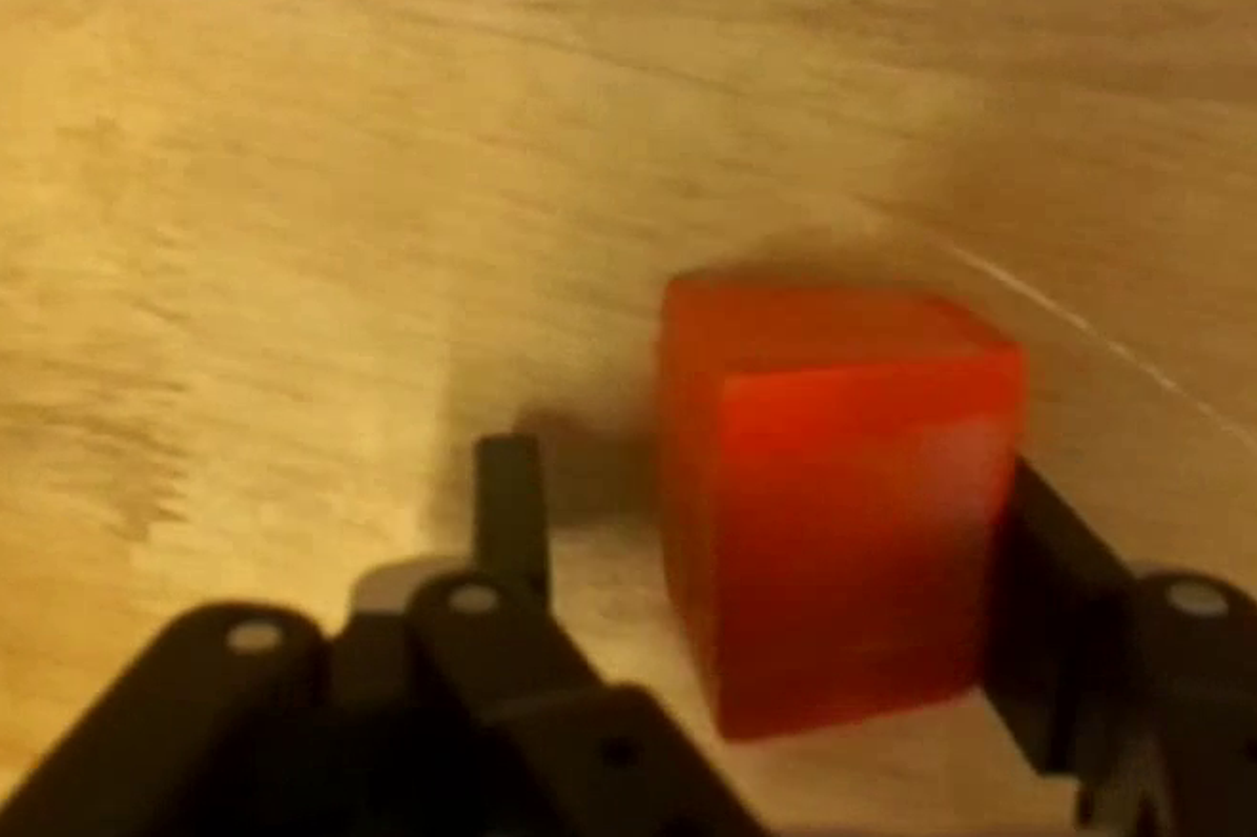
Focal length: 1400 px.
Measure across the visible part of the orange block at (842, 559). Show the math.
Physical size ≈ 4.8 cm
Opposite edges: (842, 286), (842, 721)
Size in pixels = 721 - 286 = 435 px
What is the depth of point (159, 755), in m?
0.101
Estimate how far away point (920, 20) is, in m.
0.152
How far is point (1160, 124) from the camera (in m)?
0.149
